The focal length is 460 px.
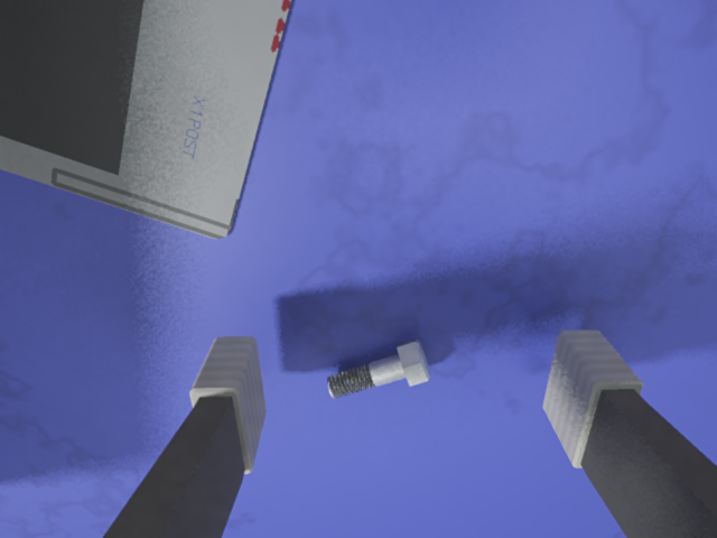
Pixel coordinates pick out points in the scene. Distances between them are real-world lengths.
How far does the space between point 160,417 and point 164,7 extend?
9.7cm

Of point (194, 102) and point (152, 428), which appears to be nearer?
point (194, 102)

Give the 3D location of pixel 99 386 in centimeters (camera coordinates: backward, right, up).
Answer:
(-11.8, -6.7, -3.0)

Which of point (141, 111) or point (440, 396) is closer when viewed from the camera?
point (141, 111)

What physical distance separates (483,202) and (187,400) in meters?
0.09

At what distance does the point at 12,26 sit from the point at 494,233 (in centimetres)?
10.0

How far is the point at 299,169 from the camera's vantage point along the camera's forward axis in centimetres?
9.4

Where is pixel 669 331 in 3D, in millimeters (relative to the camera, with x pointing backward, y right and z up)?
(-111, 75, -15)

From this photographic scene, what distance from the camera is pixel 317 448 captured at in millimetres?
128

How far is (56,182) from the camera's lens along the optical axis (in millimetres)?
95

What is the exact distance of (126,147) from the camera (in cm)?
9.2

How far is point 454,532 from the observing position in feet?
0.47

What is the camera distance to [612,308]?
4.27 inches

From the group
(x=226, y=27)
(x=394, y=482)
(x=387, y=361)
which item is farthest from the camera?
(x=394, y=482)

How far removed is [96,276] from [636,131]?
11.9 cm

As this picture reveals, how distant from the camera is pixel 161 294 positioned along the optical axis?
0.11 m

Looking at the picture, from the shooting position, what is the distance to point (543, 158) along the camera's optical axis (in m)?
0.09

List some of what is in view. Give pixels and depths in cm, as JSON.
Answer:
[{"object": "bolt", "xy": [383, 371], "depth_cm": 10.8}]
